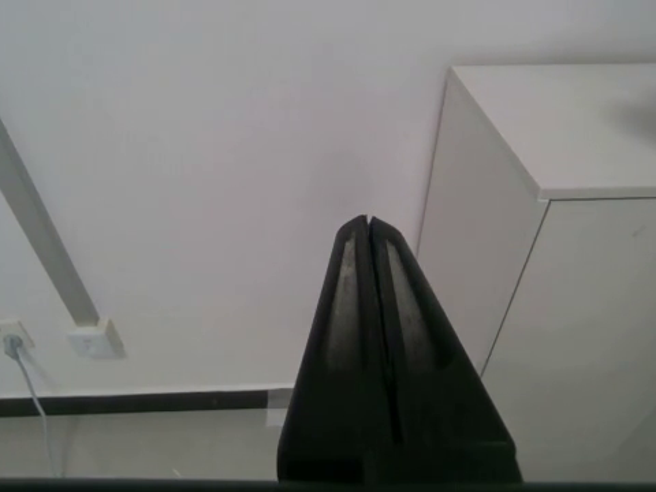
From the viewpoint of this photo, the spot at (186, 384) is 97.6 cm away.
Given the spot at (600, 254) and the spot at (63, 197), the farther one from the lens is the spot at (63, 197).
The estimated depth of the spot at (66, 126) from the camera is 58.9 cm.
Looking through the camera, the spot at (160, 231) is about 70.6 cm away.
